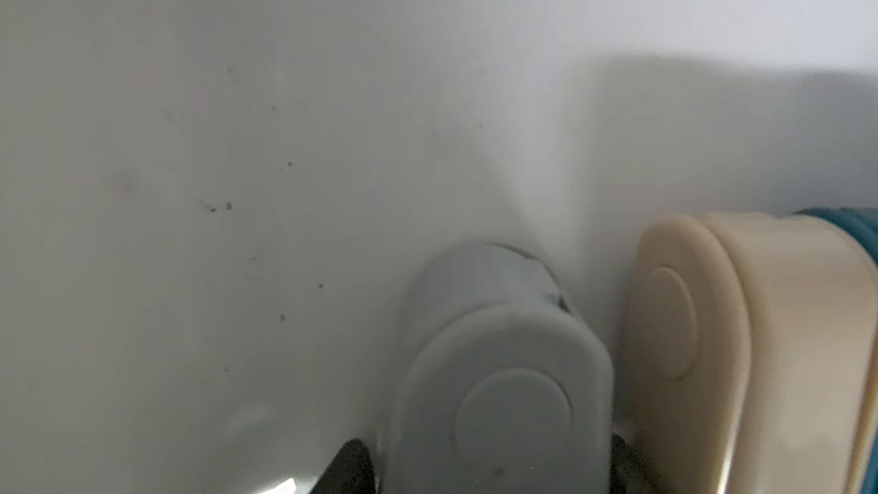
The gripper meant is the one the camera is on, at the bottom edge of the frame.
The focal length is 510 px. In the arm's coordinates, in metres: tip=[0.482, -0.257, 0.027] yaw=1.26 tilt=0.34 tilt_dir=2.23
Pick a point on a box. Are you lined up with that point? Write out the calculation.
Box: at (67, 63)
Spot straight below the gripper: (483, 475)
Gap right in the picture ≈ -0.059 m
Gap up in the picture ≈ 0.070 m
Picture right, in the arm's axes = (cos(yaw), sin(yaw)) = (cos(1.26), sin(1.26)) = (0.306, 0.952)
Picture up, in the arm's axes = (-sin(yaw), cos(yaw)) = (-0.952, 0.306)
Move = gap right × picture right + gap up × picture up = -0.059 × (0.306, 0.952) + 0.070 × (-0.952, 0.306) = (-0.085, -0.035) m
Target = tip + move = (0.482, -0.257) + (-0.085, -0.035) = (0.397, -0.292) m
Length of the move = √((-0.085)² + (-0.035)²) = 0.092 m
Lined up (within 0.02 m)? 0.092 ≥ 0.02, so no
